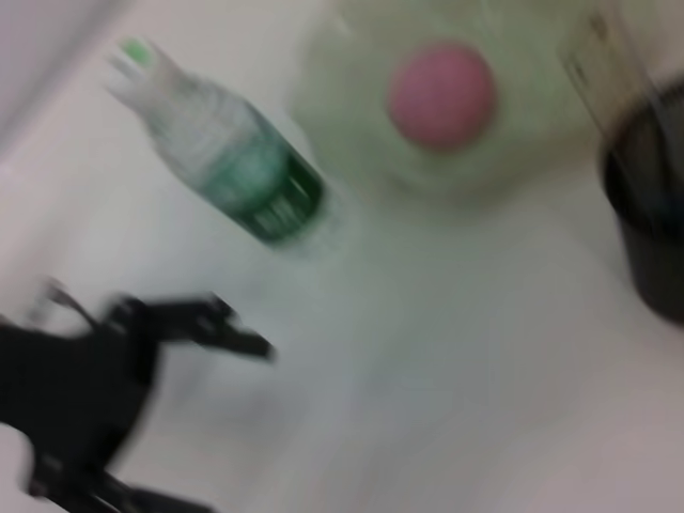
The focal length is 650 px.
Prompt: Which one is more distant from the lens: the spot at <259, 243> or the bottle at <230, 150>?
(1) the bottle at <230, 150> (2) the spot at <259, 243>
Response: 2

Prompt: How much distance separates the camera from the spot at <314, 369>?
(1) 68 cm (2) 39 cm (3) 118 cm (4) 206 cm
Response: 2

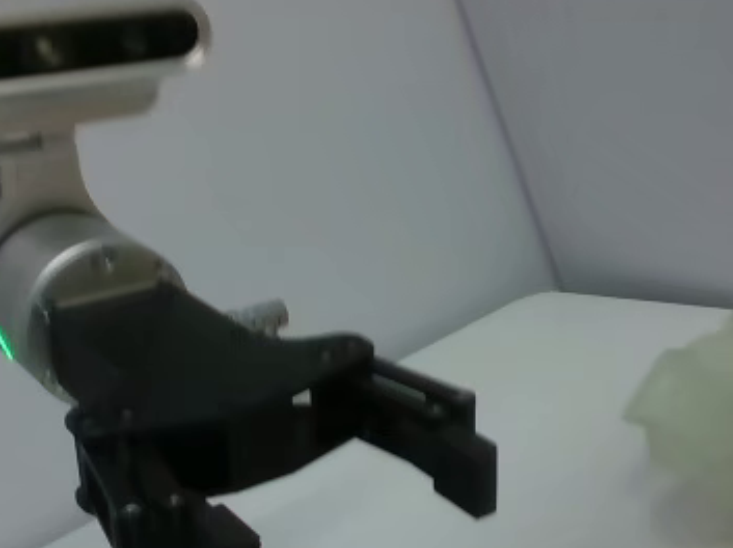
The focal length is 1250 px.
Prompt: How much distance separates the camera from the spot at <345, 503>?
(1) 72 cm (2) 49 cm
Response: 1

